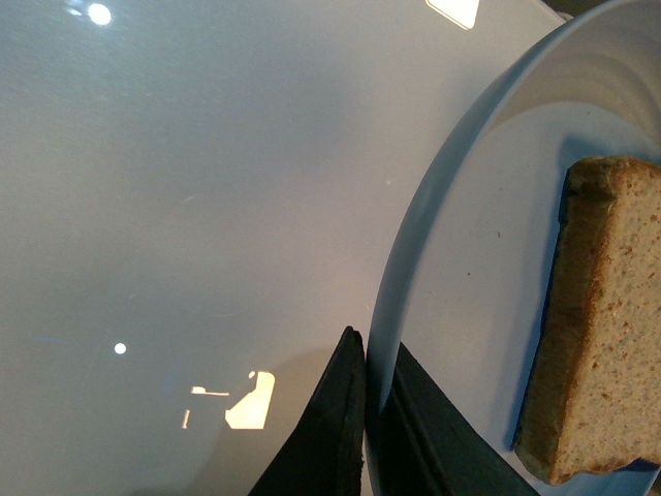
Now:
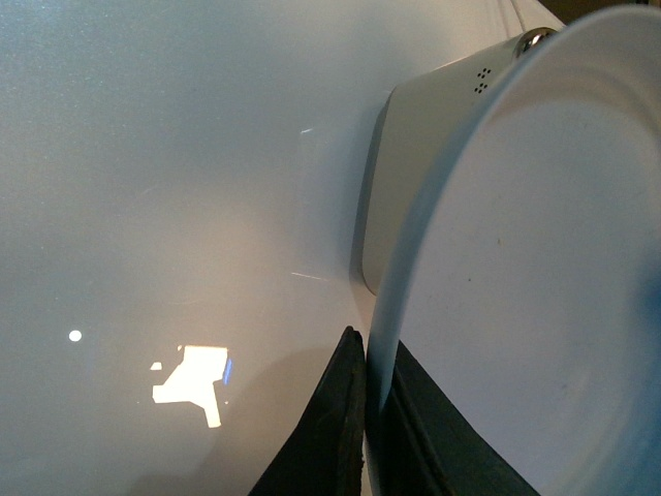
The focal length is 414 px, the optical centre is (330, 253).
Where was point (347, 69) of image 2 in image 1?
[420, 112]
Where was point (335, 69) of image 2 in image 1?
[409, 112]
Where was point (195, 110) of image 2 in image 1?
[288, 150]
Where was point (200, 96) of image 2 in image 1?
[293, 138]
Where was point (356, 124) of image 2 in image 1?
[426, 163]
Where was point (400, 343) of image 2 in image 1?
on the gripper
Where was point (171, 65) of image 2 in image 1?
[270, 110]
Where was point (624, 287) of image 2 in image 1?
out of view
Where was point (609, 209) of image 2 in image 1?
out of view
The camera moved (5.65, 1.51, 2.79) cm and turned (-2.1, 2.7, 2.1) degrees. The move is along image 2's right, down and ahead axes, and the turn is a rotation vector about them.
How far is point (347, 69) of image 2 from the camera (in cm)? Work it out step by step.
In image 1: (420, 112)
Lens distortion: small
With the camera's turn undone = (420, 112) rotated by (2.1, -2.7, -2.1) degrees = (395, 93)
Parallax in x = 395 − 347 = 48 px
Pixels from centre = 395 − 330 = 65 px
Depth = (focal length × move right − pixels from centre × move ahead) / parallax = (414 × 5.65 − 65 × 2.79) / 48 = (2339.1 − 181.35) / 48 = 2157.75 / 48 = 45.0 cm
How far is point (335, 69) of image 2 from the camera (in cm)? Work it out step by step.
In image 1: (409, 112)
Lens distortion: small
With the camera's turn undone = (409, 112) rotated by (2.1, -2.7, -2.1) degrees = (384, 94)
Parallax in x = 384 − 335 = 49 px
Pixels from centre = 384 − 330 = 54 px
Depth = (focal length × move right − pixels from centre × move ahead) / parallax = (414 × 5.65 − 54 × 2.79) / 49 = (2339.1 − 150.66) / 49 = 2188.44 / 49 = 44.7 cm
